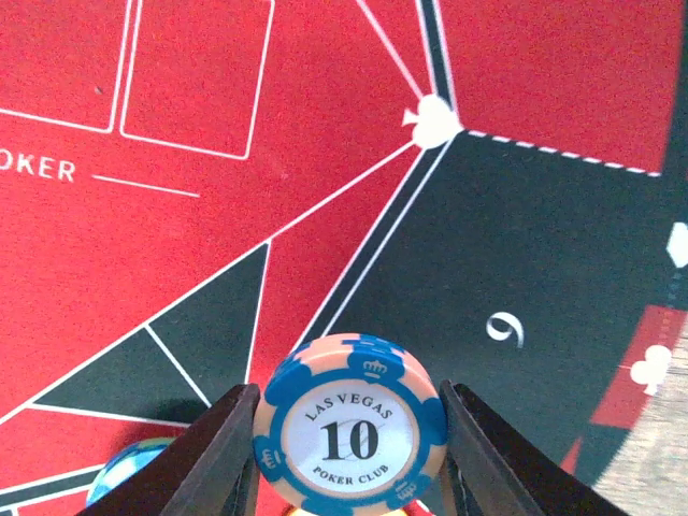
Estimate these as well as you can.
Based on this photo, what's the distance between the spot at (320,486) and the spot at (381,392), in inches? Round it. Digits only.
1
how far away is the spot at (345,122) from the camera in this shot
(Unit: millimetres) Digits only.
121
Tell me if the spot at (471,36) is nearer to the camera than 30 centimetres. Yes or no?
yes
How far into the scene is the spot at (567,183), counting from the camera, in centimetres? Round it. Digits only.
13
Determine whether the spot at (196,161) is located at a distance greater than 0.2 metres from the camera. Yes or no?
no
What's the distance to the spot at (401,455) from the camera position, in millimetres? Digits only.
86
